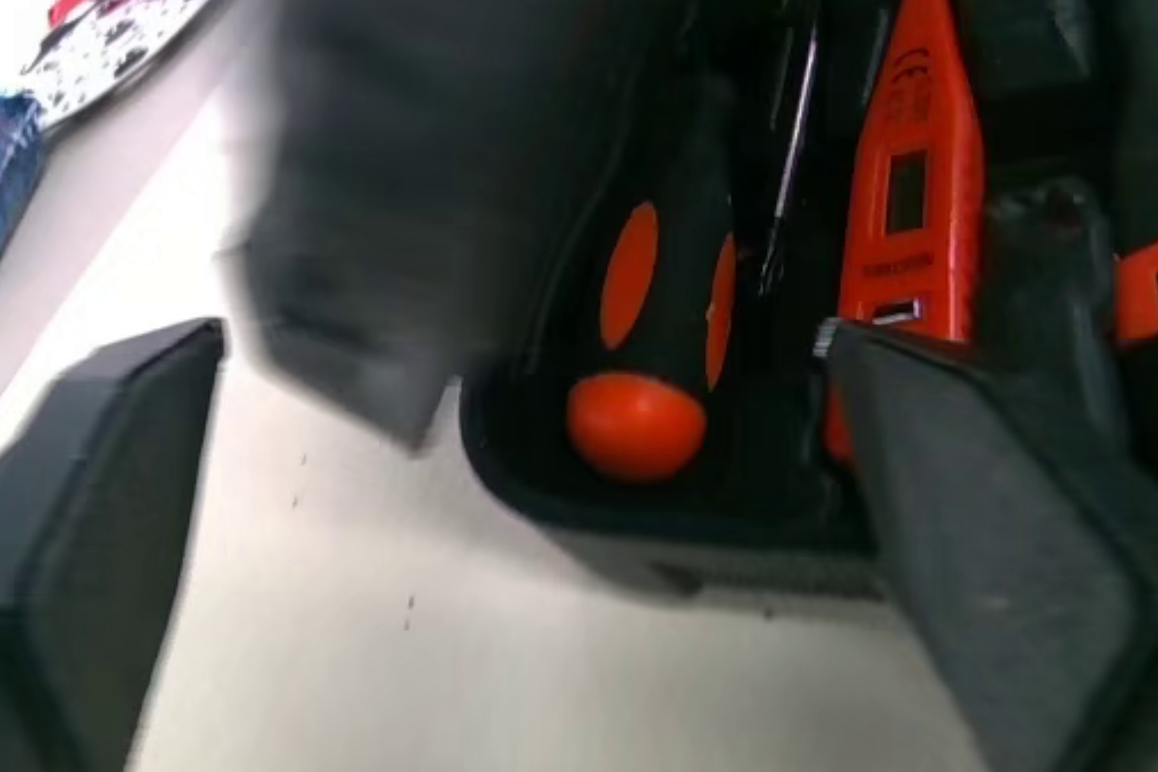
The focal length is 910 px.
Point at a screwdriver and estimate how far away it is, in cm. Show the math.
Location: (652, 352)
Endpoints: (609, 262), (733, 296)
Size in pixels = sqrt((733 - 609)**2 + (296 - 262)**2) = 129 px
Physical size ~ 1.9 cm
Distance = focal length * physical size / size in pixels = 910 * 1.9 / 129 = 13.4 cm
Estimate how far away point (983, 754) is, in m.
0.074
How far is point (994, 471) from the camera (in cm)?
7.3
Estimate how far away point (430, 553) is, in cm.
15.1
